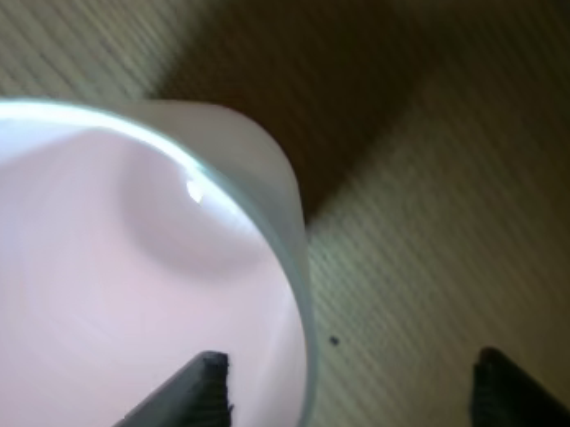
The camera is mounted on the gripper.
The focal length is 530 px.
Can you tell how far the spot at pixel (113, 49) is from the camera? I need it in inches. Number only.
6.0
Find the depth of the spot at pixel (523, 306). I need it in inches. Number only.
6.3
The spot at pixel (459, 249): less than 10 in from camera? True or false?
True
How much distance separates the camera from the spot at pixel (254, 58)? I need it in inches. Number only.
5.8
How far off is the spot at pixel (107, 82) from whoever took this picture? I need it in inches. Number only.
6.1
